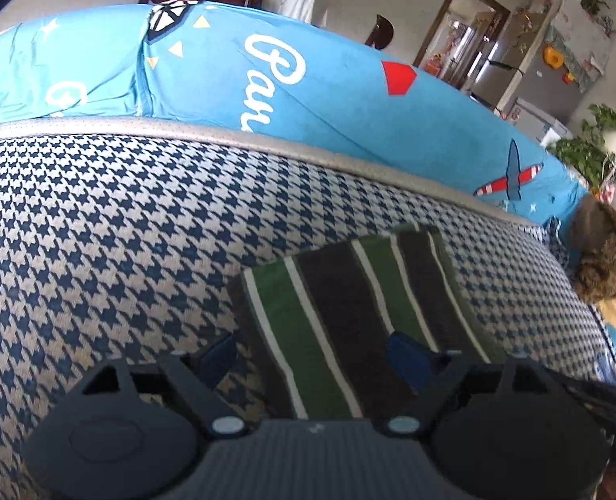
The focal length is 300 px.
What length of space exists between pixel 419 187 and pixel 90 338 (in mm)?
447

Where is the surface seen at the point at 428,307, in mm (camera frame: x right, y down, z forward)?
(90, 42, 208)

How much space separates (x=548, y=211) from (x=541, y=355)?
44.5cm

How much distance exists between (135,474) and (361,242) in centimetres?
19.4

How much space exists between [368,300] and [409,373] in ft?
0.26

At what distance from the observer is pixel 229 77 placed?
1.070 ft

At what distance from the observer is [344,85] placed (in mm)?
360

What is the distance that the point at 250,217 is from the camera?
0.27m

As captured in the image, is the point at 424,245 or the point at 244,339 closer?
the point at 244,339

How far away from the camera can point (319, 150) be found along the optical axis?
15.49 inches

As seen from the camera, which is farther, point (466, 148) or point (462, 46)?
point (462, 46)

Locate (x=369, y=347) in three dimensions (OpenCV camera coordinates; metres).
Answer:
(0.040, 0.063, 0.181)

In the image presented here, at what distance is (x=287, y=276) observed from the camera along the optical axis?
0.20 metres

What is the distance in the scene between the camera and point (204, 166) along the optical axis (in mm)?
304

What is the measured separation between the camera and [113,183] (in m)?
0.25

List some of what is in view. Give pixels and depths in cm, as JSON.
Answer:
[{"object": "blue sheet", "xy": [329, 93], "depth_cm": 36.2}, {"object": "checked cover", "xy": [110, 232], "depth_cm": 21.5}, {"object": "striped garment", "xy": [349, 304], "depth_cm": 19.0}]

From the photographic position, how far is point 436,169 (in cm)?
44.4

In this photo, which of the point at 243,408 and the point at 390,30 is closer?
the point at 243,408
